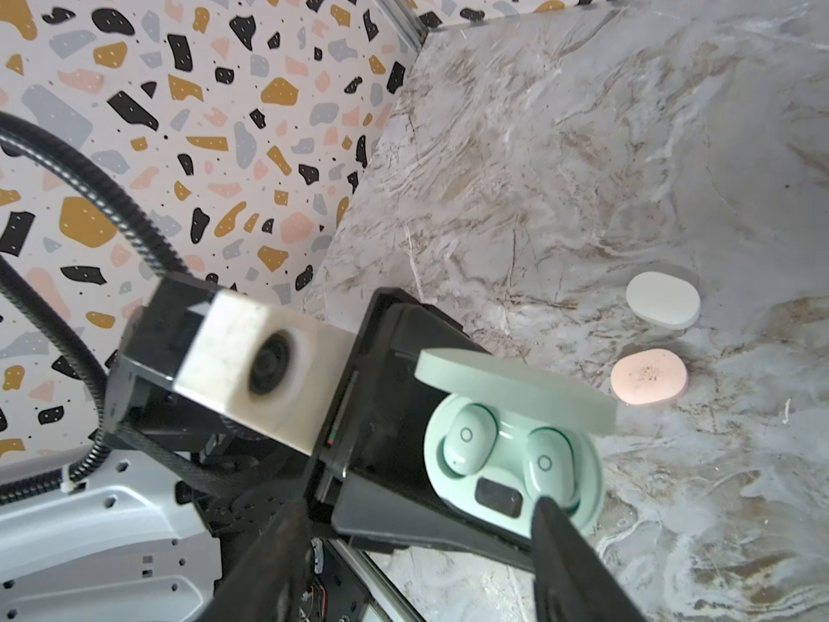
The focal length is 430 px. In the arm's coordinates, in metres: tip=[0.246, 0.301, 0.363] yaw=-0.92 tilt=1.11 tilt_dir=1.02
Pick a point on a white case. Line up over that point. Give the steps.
White case: pixel (662, 299)
Where the gripper would land: (515, 524)
Error right in the image ≈ 0.043 m
Error up in the image ≈ 0.167 m
Image right, in the arm's axes = (cos(yaw), sin(yaw)) = (cos(-0.92), sin(-0.92)) = (0.606, -0.796)
Image up, in the arm's axes = (-sin(yaw), cos(yaw)) = (0.796, 0.606)
Move = error right × image right + error up × image up = 0.043 × (0.606, -0.796) + 0.167 × (0.796, 0.606) = (0.159, 0.067) m
New position = tip + move = (0.246, 0.301) + (0.159, 0.067) = (0.405, 0.368) m
Distance to move = √(0.159² + 0.067²) = 0.173 m
Lined up to begin with (within 0.02 m)? 0.173 ≥ 0.02, so no
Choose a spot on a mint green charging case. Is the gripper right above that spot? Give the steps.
Mint green charging case: pixel (512, 480)
Where the gripper would land: (515, 524)
Error right in the image ≈ 0.001 m
Error up in the image ≈ 0.011 m
Image right, in the arm's axes = (cos(yaw), sin(yaw)) = (cos(-0.92), sin(-0.92)) = (0.606, -0.796)
Image up, in the arm's axes = (-sin(yaw), cos(yaw)) = (0.796, 0.606)
Move = error right × image right + error up × image up = 0.001 × (0.606, -0.796) + 0.011 × (0.796, 0.606) = (0.009, 0.006) m
New position = tip + move = (0.246, 0.301) + (0.009, 0.006) = (0.255, 0.307) m
Distance to move = √(0.009² + 0.006²) = 0.011 m
Lined up (within 0.02 m)? 0.011 < 0.02, so yes
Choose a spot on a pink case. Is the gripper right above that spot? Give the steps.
Pink case: pixel (648, 377)
Where the gripper would land: (515, 524)
Error right in the image ≈ 0.016 m
Error up in the image ≈ 0.106 m
Image right, in the arm's axes = (cos(yaw), sin(yaw)) = (cos(-0.92), sin(-0.92)) = (0.606, -0.796)
Image up, in the arm's axes = (-sin(yaw), cos(yaw)) = (0.796, 0.606)
Move = error right × image right + error up × image up = 0.016 × (0.606, -0.796) + 0.106 × (0.796, 0.606) = (0.094, 0.052) m
New position = tip + move = (0.246, 0.301) + (0.094, 0.052) = (0.340, 0.353) m
Distance to move = √(0.094² + 0.052²) = 0.107 m
Lined up (within 0.02 m)? 0.107 ≥ 0.02, so no
